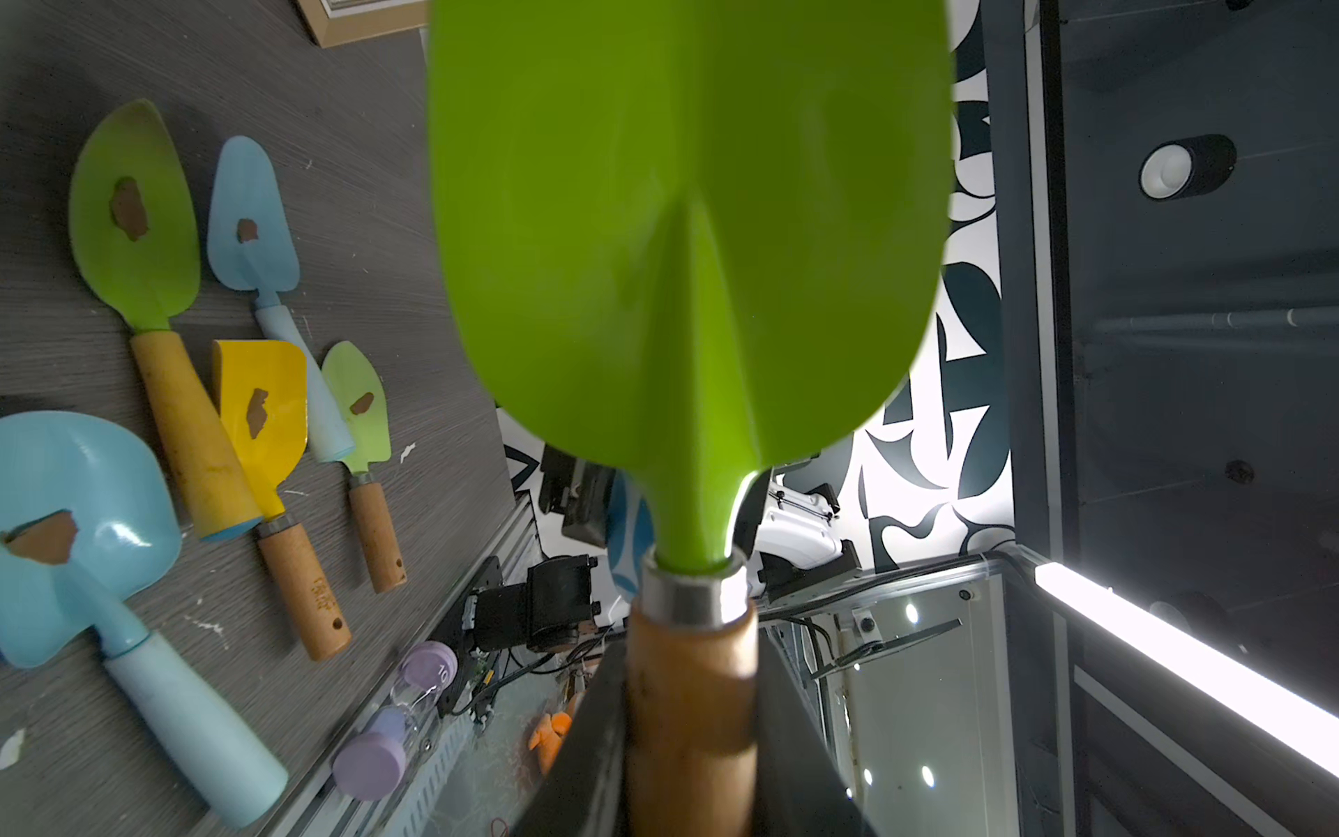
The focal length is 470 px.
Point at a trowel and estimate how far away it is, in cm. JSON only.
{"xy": [258, 367], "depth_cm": 28.7}
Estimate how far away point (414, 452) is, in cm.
48.6
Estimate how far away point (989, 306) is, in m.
0.88
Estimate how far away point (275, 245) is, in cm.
32.0
